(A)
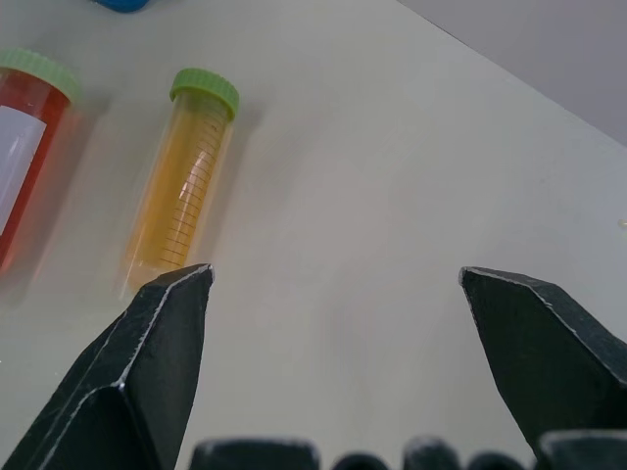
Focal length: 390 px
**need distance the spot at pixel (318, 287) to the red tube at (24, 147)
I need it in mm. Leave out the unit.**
156

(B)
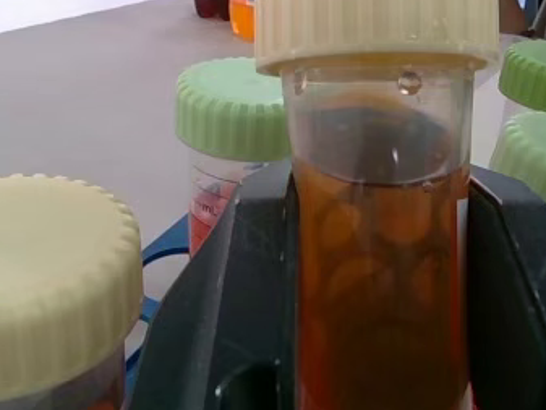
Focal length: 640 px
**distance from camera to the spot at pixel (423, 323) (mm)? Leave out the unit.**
81

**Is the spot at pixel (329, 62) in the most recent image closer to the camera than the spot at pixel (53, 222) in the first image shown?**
yes

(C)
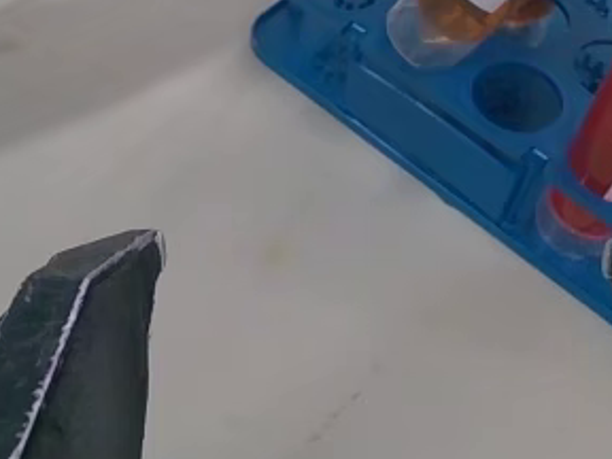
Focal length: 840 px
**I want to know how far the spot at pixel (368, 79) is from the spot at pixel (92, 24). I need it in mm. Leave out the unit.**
108

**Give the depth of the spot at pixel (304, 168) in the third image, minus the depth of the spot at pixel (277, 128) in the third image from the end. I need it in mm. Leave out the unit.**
55

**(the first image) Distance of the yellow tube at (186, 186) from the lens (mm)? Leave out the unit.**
190

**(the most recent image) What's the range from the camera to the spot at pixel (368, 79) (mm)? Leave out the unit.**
271

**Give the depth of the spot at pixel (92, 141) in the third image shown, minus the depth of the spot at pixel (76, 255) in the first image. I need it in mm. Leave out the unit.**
88

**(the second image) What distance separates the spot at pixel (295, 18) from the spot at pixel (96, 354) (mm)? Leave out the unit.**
54

